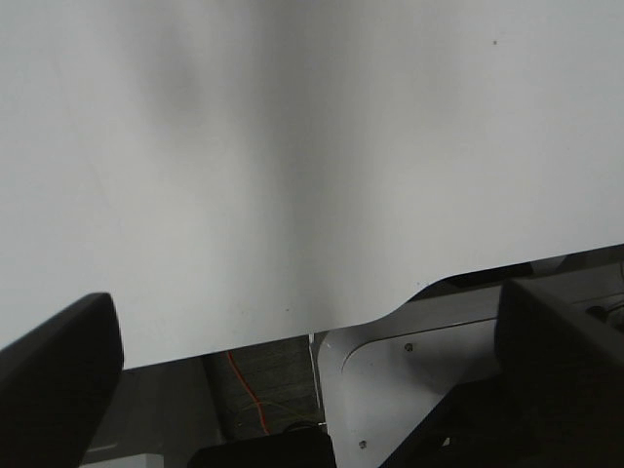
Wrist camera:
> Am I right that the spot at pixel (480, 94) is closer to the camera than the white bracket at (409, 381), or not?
Yep.
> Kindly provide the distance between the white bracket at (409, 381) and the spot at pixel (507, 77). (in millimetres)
409 millimetres.
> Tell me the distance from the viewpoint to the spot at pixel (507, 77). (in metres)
0.266 metres.
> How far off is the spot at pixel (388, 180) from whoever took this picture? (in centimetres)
28.0 centimetres.
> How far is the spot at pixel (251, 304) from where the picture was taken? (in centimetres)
29.9 centimetres.
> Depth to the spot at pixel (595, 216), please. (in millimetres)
307 millimetres.
